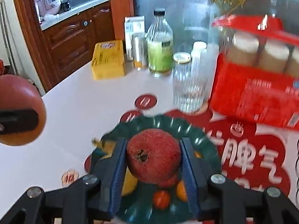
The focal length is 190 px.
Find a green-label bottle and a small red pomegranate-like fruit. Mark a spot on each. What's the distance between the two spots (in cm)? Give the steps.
Green-label bottle: pixel (160, 44), depth ≈ 49.9 cm
Small red pomegranate-like fruit: pixel (154, 154), depth ≈ 10.2 cm
Offset in the image plane ≈ 16.8 cm
Depth offset = 49.9 − 10.2 = 39.7 cm
Total distance = √(offset in the image plane² + depth offset²) = √(16.8² + 39.7²) = 43.1 cm
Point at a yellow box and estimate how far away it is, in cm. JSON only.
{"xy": [109, 60], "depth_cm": 56.9}
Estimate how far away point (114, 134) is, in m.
0.38
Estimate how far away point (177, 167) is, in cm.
10.7
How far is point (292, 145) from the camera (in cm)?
34.8
